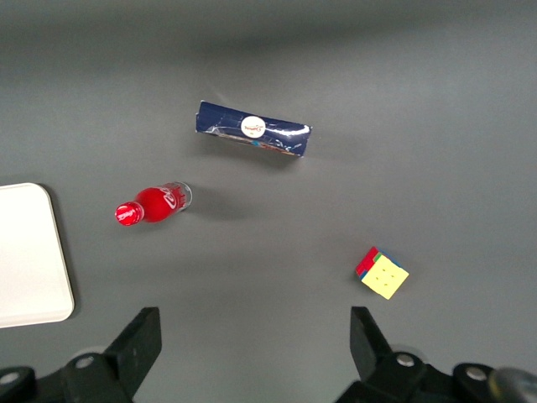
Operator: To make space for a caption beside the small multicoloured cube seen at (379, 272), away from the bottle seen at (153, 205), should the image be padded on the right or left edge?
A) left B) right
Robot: B)
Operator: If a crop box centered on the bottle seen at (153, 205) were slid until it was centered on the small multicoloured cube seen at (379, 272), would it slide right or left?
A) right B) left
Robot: A)
